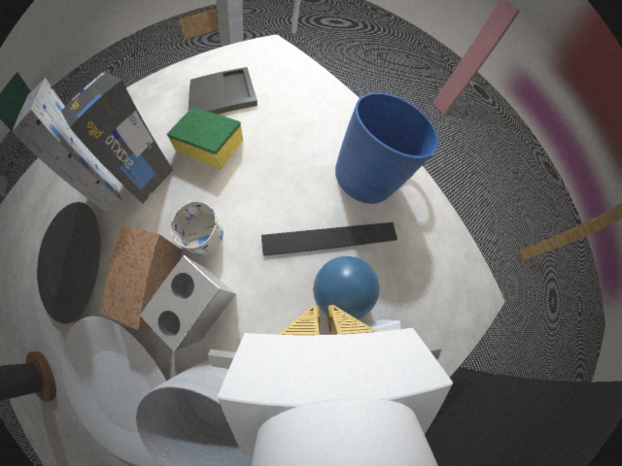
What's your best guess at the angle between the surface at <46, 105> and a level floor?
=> Roughly 90 deg
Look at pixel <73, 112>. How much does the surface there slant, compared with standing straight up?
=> Roughly 90 deg
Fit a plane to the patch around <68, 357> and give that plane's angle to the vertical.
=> Roughly 61 deg
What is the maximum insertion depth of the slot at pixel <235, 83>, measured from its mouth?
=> Roughly 0.9 cm
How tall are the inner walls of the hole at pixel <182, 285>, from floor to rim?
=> Roughly 3.3 cm
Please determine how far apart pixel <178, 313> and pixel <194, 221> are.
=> Roughly 12.7 cm
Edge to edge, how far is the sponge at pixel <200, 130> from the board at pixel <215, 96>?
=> Roughly 1.5 cm
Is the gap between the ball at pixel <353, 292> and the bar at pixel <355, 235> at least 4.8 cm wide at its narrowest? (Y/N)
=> N
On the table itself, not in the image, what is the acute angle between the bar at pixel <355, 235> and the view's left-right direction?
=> Roughly 9 deg
